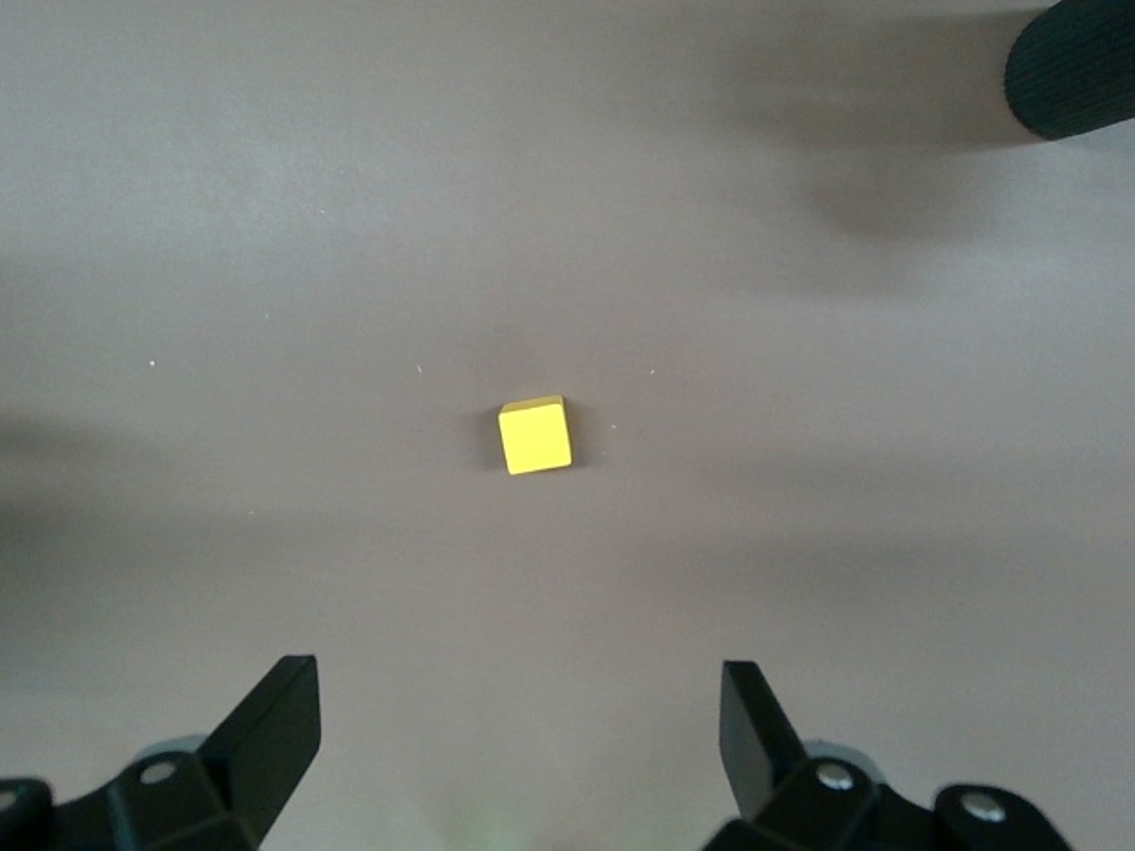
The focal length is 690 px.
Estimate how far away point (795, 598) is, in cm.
60.9
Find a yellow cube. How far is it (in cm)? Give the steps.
Location: (534, 424)
Opposite edges: (529, 399), (541, 469)
Size in pixels = sqrt((541 - 529)**2 + (469 - 399)**2) = 71 px
True size ~ 5.5 cm
Depth = focal length * true size / size in pixels = 690 * 5.5 / 71 = 53.5 cm
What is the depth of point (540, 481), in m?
0.586
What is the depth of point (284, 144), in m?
0.529
